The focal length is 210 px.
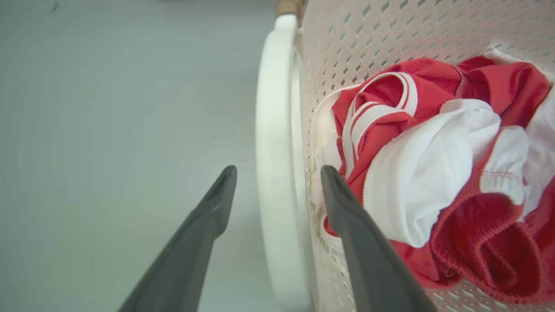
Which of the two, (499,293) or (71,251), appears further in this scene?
(71,251)

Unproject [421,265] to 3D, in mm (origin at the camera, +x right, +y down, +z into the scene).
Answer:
(105, 73, 148)

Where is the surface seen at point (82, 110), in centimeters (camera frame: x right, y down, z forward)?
(-20.6, -5.8, 21.3)

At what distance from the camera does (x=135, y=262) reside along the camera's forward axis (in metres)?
0.206

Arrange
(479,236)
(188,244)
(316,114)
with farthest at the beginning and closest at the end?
(316,114) > (479,236) > (188,244)

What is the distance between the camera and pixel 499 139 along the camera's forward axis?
13.2 cm

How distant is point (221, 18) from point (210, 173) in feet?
0.560

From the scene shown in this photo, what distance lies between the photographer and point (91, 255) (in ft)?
0.666

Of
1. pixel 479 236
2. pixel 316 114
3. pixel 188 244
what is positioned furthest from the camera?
pixel 316 114

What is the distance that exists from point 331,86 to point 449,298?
18.7 cm

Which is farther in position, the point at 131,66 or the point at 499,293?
the point at 131,66

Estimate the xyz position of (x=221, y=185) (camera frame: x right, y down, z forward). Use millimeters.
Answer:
(-24, 9, 92)

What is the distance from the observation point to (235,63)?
0.223 m

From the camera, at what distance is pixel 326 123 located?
18.3 cm

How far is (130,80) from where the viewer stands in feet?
0.714

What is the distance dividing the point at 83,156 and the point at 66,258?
0.106m

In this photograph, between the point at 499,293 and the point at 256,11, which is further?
the point at 256,11

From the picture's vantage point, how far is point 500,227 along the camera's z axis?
0.117 meters

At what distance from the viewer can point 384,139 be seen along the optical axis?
148 mm

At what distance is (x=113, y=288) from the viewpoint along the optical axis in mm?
203

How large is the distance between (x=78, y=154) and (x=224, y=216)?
222 millimetres

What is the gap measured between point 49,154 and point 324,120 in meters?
0.283

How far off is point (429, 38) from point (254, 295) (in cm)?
27.1
